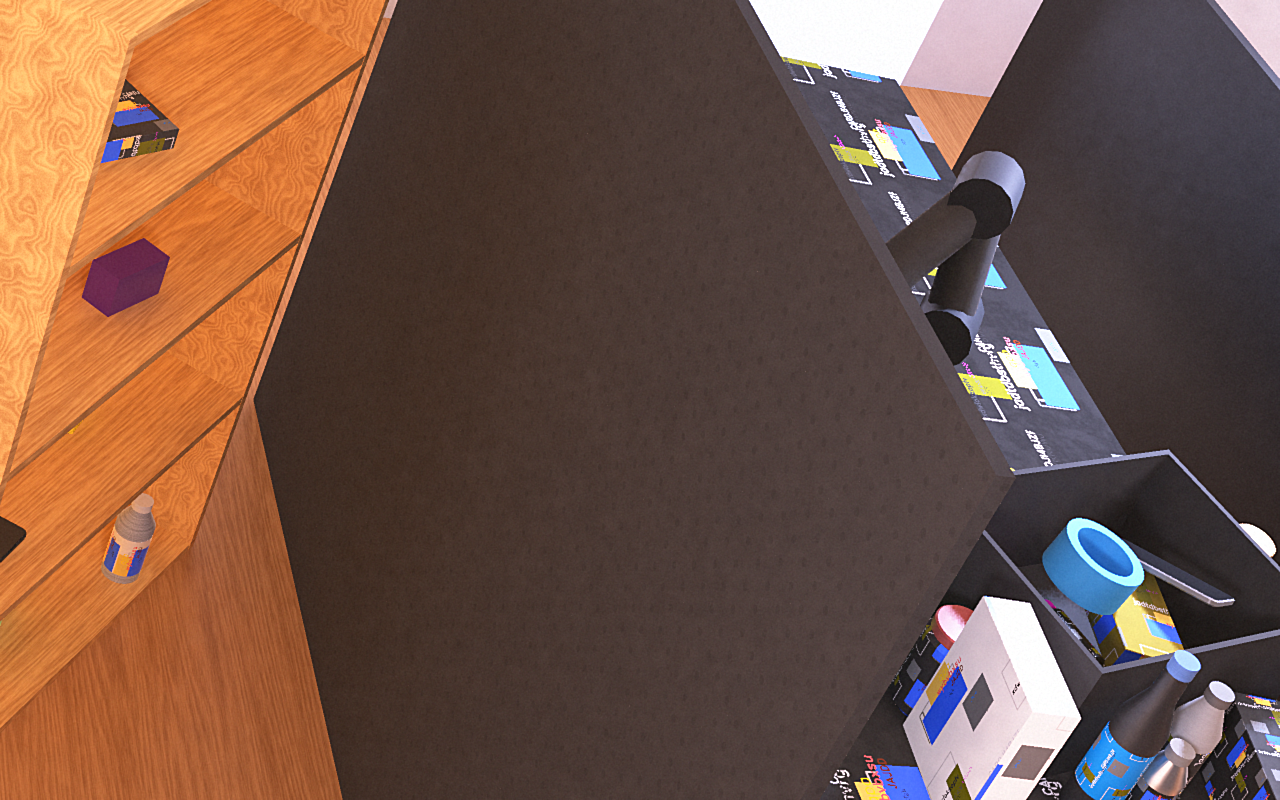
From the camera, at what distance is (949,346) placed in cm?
300.9

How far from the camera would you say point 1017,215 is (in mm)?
3843

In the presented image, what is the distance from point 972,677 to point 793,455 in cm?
34.1

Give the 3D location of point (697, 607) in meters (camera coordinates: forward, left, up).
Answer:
(2.441, -0.059, -0.213)

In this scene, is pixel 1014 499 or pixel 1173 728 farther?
pixel 1014 499

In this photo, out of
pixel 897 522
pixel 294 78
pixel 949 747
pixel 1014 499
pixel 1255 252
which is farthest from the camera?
pixel 1255 252

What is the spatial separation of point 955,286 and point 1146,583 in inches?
18.20

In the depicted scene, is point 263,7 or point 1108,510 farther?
point 263,7

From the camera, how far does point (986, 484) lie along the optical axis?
1997 millimetres

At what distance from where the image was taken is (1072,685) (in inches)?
99.00

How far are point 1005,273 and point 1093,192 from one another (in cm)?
29.0

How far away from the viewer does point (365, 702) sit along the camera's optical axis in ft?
10.828

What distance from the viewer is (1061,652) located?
252.3cm

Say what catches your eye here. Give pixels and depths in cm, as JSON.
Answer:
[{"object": "bottle", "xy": [1132, 736], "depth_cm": 247.7}, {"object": "phone", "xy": [1180, 578], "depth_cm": 272.9}]

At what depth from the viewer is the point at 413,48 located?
3.438m

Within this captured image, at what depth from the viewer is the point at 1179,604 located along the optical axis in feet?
9.487

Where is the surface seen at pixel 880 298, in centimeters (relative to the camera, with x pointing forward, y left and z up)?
(218.6, -22.2, 9.4)

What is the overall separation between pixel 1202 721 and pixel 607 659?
0.645m
